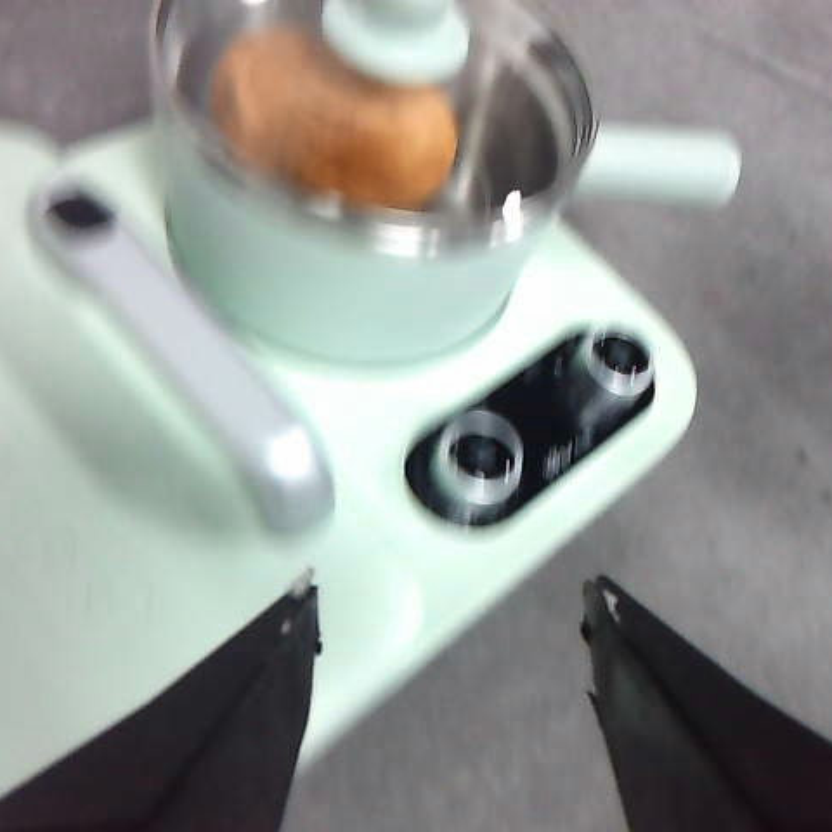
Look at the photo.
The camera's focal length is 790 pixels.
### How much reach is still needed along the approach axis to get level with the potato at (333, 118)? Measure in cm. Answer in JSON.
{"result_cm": 19.0}

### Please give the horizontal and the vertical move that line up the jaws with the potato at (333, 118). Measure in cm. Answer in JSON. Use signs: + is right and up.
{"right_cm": -4.3, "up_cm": 7.2}

